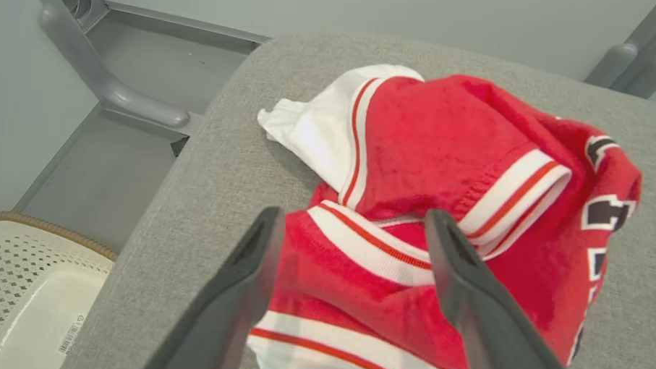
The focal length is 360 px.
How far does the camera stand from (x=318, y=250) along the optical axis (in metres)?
0.15

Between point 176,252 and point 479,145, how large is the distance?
0.19 m

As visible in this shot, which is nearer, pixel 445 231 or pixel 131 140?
pixel 445 231

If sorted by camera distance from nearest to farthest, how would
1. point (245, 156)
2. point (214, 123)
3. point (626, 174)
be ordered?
point (626, 174) → point (245, 156) → point (214, 123)

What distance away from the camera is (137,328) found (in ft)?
0.67

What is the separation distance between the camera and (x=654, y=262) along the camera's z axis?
208mm

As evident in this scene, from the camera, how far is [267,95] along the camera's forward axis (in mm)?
292

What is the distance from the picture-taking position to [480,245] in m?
0.15

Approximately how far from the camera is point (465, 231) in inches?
5.73

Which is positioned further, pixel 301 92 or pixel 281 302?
pixel 301 92

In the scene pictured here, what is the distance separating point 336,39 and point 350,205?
21.1 centimetres

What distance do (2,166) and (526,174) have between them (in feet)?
2.09

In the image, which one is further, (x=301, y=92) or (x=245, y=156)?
(x=301, y=92)

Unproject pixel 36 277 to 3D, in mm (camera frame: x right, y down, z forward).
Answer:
(-449, 143, 542)

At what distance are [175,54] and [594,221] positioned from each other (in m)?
0.83

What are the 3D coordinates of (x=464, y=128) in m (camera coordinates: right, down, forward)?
(0.060, -0.025, 0.154)

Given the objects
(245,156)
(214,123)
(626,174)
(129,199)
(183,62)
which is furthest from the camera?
(183,62)

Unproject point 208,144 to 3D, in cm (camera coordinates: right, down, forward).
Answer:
(-8.9, -3.0, 26.8)

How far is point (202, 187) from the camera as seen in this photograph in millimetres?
250

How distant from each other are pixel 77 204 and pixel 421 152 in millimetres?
644

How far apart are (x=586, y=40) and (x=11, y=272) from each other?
91.5cm

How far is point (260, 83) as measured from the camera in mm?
305

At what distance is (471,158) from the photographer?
14.7 centimetres
